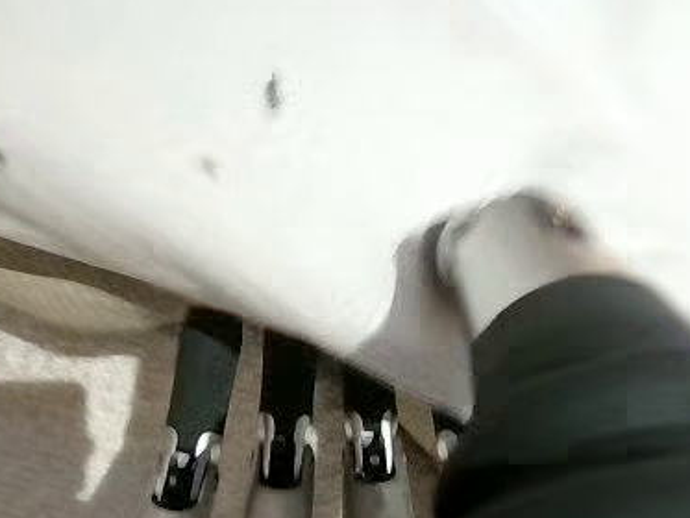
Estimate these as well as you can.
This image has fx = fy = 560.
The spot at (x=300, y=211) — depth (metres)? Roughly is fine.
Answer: Roughly 0.11 metres.
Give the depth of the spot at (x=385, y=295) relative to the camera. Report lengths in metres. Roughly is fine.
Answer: Roughly 0.10 metres.
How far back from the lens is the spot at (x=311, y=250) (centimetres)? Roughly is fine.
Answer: Roughly 10 centimetres.
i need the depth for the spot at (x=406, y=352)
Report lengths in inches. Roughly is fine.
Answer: Roughly 4 inches.
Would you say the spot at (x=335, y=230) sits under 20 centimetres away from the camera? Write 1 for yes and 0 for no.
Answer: 1
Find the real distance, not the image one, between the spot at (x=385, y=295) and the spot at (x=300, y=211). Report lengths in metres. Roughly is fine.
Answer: Roughly 0.02 metres.
